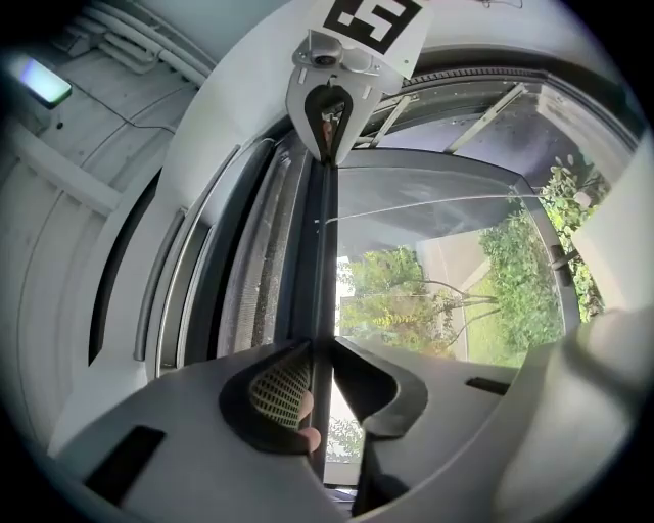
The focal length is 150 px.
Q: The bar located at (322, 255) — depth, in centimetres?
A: 12.8 cm
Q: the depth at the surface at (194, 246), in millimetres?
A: 662 mm
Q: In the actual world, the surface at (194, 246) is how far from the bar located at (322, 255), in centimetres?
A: 87.1 cm
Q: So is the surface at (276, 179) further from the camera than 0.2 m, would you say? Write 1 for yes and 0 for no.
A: 1
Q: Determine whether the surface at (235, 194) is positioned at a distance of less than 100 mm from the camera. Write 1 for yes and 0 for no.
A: 0
